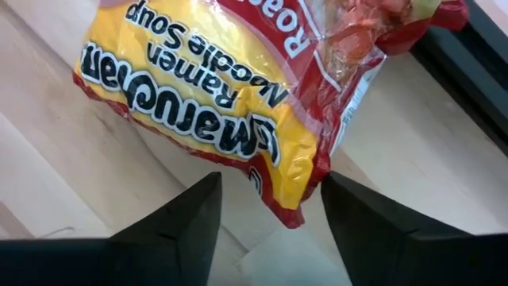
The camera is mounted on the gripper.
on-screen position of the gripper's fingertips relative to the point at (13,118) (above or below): Below
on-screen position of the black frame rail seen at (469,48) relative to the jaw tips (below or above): Above
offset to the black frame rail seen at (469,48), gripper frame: Right by 0.07 meters, up by 0.05 meters and forward by 0.01 meters
